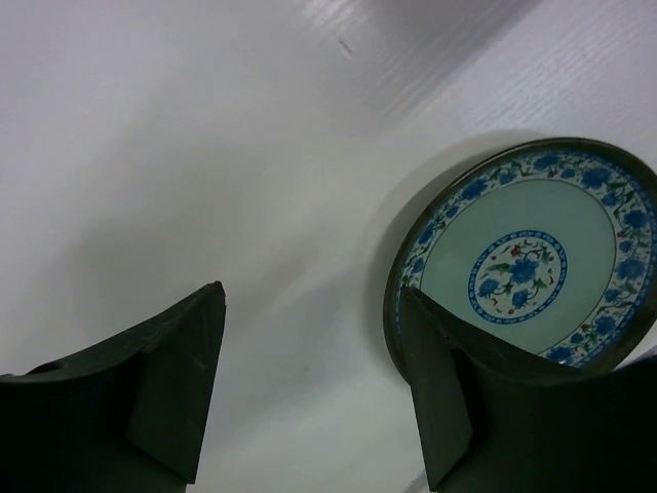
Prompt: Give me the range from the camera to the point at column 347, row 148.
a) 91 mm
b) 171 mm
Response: b

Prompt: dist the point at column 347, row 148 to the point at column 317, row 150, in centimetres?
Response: 1.3 cm

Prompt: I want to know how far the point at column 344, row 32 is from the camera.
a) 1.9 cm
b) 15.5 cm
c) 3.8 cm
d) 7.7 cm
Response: b

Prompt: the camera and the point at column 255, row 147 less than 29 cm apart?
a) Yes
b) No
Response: a

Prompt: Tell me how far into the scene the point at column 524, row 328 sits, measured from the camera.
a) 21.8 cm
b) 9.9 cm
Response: a

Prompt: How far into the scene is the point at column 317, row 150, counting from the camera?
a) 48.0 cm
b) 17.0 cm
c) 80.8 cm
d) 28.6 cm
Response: b

